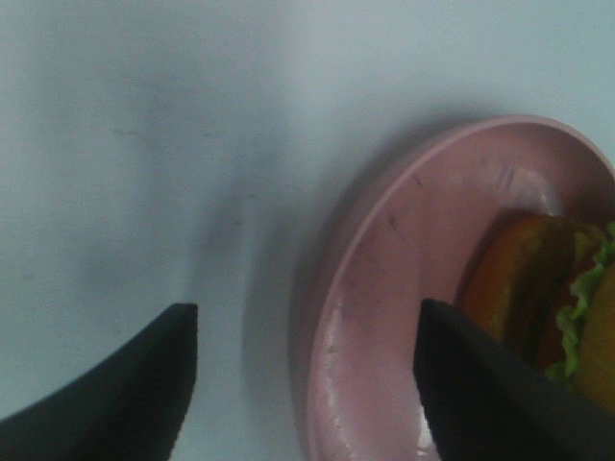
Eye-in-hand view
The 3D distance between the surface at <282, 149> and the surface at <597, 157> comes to 14.9 centimetres.
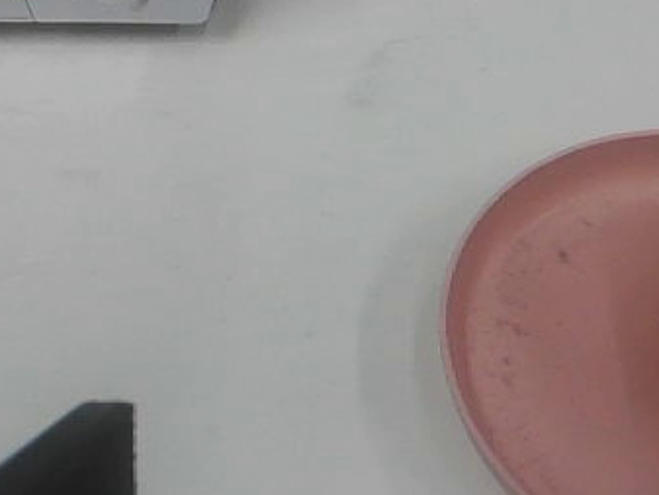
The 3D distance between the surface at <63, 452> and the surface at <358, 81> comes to 42.3 centimetres.
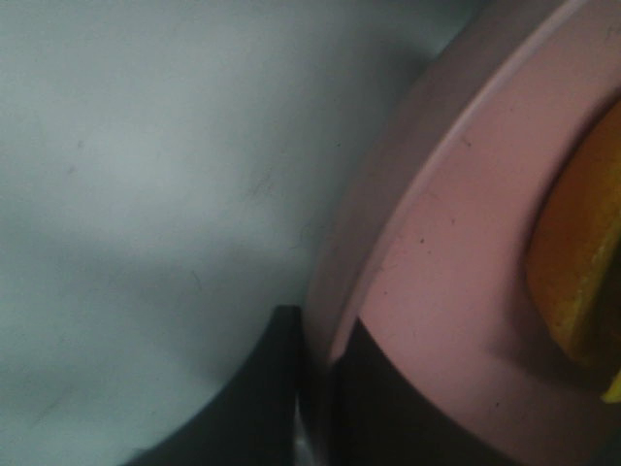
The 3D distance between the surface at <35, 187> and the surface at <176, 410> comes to 13.0 centimetres.
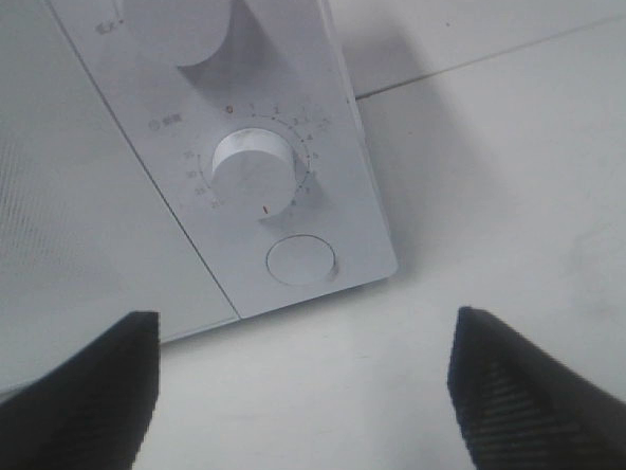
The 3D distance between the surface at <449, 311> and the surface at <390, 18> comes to 45.1 centimetres.
